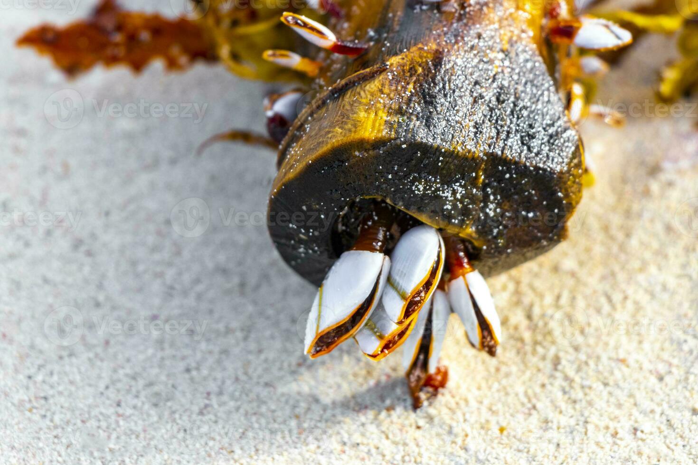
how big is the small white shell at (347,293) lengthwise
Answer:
about 1.9 centimetres
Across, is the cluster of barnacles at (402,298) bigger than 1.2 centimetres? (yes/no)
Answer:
yes
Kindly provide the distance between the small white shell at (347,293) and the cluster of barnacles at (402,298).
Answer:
about 0.8 centimetres
